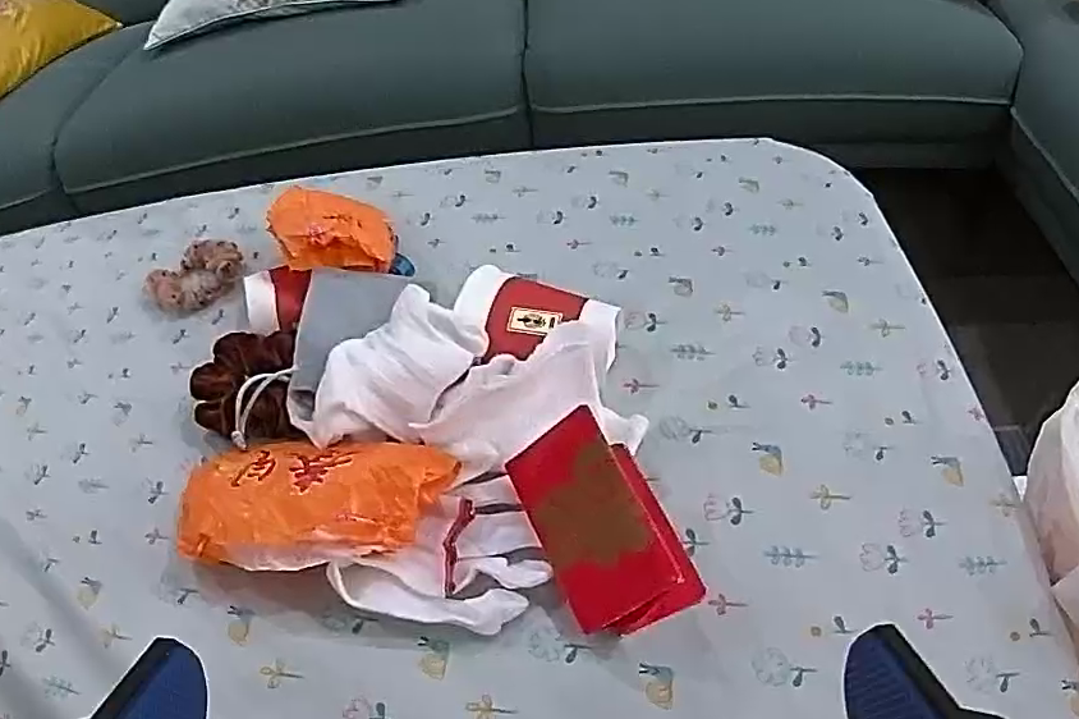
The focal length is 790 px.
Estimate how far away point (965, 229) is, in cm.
117.2
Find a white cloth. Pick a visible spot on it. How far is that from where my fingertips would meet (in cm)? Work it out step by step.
Where the fingertips would meet: at (518, 613), depth: about 13.1 cm
White cloth: at (469, 536), depth: about 36.3 cm
Forward = object depth - fingertip depth = 36.3 - 13.1 = 23.2 cm
Right of the fingertips: about -2.3 cm
Down from the fingertips: about 2.5 cm
Straight-line distance = sqrt(forward^2 + right^2 + down^2) = sqrt(23.2^2 + (-2.3)^2 + 2.5^2) = 23.4 cm
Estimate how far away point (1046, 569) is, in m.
0.319
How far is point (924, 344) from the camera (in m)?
0.421
